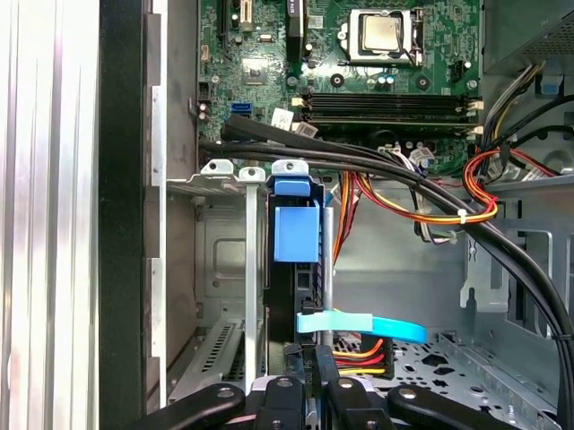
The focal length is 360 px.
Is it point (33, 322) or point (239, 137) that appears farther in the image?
point (33, 322)

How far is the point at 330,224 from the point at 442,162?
18.6cm

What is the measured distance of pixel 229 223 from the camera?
0.325m

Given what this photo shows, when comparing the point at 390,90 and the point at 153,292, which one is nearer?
the point at 153,292

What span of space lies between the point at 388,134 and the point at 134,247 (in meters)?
0.220

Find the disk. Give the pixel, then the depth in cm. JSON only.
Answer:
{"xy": [294, 236], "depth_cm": 16.9}

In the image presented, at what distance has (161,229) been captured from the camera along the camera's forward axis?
16.0 centimetres

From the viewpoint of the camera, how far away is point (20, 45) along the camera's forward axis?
32.3 centimetres

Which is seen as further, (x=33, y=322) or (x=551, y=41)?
(x=33, y=322)

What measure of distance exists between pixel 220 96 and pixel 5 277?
10.24 inches

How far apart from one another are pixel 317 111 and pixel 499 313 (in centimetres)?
22.1

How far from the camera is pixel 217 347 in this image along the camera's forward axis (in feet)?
0.845

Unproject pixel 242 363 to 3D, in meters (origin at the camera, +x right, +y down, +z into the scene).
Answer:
(-0.030, 0.098, 0.241)

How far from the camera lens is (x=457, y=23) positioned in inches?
12.29

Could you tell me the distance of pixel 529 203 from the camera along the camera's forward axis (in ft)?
0.819

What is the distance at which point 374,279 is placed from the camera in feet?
1.082

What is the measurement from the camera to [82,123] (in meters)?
0.326

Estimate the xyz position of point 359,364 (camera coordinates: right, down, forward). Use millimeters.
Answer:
(34, 69, 168)
